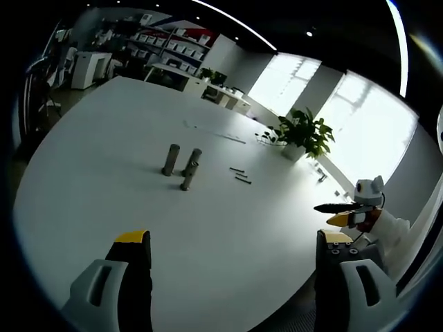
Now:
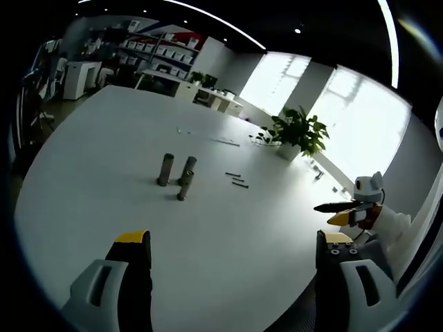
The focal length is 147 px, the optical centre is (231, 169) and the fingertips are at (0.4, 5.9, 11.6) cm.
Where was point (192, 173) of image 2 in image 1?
[197, 165]
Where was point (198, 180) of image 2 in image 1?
[202, 173]
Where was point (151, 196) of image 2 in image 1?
[154, 185]
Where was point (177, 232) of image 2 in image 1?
[178, 222]
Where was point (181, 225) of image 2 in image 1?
[182, 215]
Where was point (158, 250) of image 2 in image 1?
[159, 239]
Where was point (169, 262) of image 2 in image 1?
[169, 252]
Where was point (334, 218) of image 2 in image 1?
[333, 219]
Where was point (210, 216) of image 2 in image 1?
[212, 209]
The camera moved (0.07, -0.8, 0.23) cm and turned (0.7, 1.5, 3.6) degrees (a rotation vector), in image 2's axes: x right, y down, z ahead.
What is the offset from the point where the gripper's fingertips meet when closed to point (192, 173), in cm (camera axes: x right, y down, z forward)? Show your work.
Match in image 1: (197, 165)
Lens distortion: small
With the camera's turn undone = (197, 165) rotated by (-0.7, -1.5, -3.6) degrees = (193, 169)
Parallax in y = 169 - 173 = -4 px, too small to triangulate
Depth ≈ 24.4 cm
Right of the camera = (x - centre x) * depth / focal length = (192 - 231) * 24.4 / 147 = -6.5 cm
Down from the camera = (y - centre y) * depth / focal length = (173 - 169) * 24.4 / 147 = 0.7 cm
Offset = (right, down, depth) - fingertips = (-6.5, 0.7, 24.4) - (0.4, 5.9, 11.6) = (-6.9, -5.2, 12.8) cm
Between the fingers? no
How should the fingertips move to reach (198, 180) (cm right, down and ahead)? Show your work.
Match in image 1: (202, 173)
Lens distortion: small
With the camera's turn undone = (202, 173) rotated by (-0.7, -1.5, -3.6) degrees = (198, 177)
Parallax in y = 177 - 180 = -3 px, too small to triangulate
Depth ≈ 33.9 cm
Right of the camera ≈ -7.7 cm
Down from the camera ≈ 2.7 cm
Offset = (right, down, depth) - fingertips = (-7.7, 2.7, 33.9) - (0.4, 5.9, 11.6) = (-8.1, -3.2, 22.3) cm
Between the fingers? no
